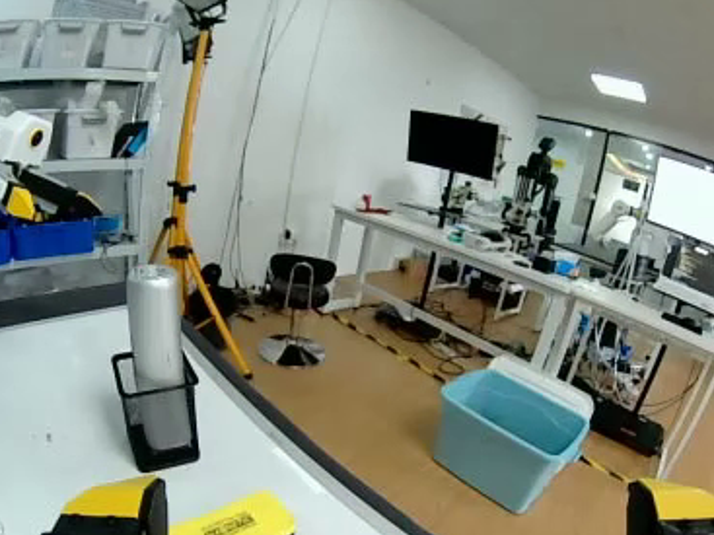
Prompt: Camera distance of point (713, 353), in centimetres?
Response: The depth is 109.5cm.

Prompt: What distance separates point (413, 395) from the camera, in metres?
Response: Looks like 1.962m.

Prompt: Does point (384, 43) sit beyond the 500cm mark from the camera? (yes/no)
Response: No

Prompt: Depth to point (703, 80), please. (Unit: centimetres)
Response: The depth is 249.2cm.

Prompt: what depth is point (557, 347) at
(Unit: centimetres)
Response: About 169.0cm from the camera.

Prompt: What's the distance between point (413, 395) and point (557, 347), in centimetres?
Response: Roughly 74.9cm in a straight line.

